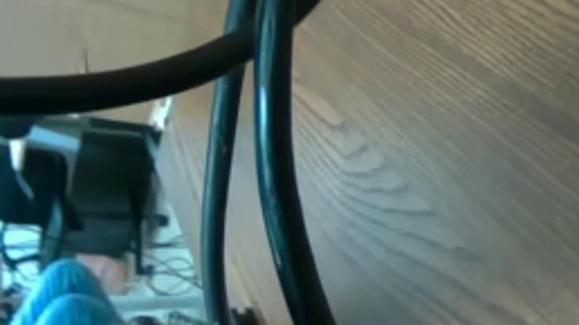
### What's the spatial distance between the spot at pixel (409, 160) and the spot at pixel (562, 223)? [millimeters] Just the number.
138

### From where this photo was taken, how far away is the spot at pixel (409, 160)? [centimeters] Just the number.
45.7

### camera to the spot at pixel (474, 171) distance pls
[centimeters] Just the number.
39.6

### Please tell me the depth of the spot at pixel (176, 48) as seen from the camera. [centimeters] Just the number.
98.2

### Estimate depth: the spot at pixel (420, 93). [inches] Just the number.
17.7

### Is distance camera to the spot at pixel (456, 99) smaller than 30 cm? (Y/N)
N

